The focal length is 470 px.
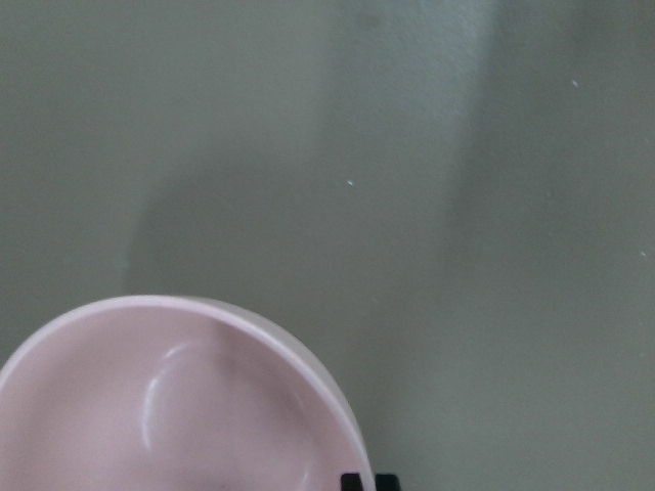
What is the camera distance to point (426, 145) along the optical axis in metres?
0.246

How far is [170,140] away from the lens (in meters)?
0.259

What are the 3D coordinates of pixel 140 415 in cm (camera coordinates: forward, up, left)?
(21.7, -7.9, 8.6)

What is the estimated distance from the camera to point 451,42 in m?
0.243

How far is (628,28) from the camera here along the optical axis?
235mm

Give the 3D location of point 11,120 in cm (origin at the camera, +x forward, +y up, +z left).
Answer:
(26.8, 7.1, 18.0)

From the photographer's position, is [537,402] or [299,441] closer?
[299,441]

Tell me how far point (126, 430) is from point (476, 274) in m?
0.184

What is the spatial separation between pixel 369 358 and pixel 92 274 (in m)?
0.161

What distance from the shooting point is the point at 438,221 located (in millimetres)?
247

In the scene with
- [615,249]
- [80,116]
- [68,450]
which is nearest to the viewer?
[68,450]

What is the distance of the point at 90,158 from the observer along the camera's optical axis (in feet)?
0.867

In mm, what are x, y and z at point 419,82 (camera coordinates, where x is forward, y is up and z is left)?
(245, 84, -47)

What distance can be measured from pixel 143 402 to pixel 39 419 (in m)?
0.041

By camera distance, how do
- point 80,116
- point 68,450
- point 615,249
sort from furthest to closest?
point 80,116 > point 615,249 > point 68,450

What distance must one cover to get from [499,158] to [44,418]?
0.241 m

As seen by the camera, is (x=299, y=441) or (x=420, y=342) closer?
(x=299, y=441)

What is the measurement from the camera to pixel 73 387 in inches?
7.81

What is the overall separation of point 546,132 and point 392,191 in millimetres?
83

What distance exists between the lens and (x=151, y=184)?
261mm

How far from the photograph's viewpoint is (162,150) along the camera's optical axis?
0.260 metres

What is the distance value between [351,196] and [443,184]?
0.158 feet

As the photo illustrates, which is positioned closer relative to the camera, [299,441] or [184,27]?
[299,441]
